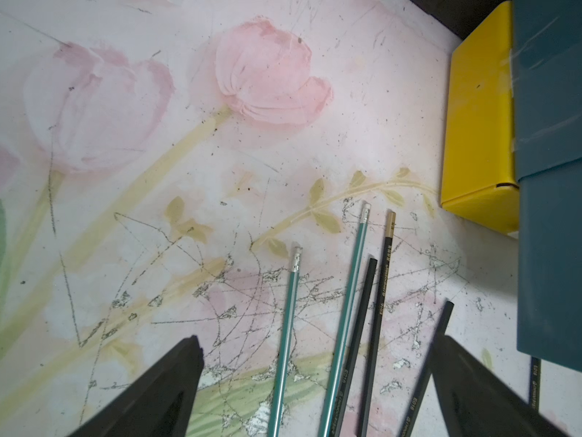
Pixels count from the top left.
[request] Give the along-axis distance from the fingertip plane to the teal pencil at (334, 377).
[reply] Estimated 5.5 centimeters.
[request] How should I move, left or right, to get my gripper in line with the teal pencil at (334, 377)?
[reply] Right for the teal pencil at (334, 377).
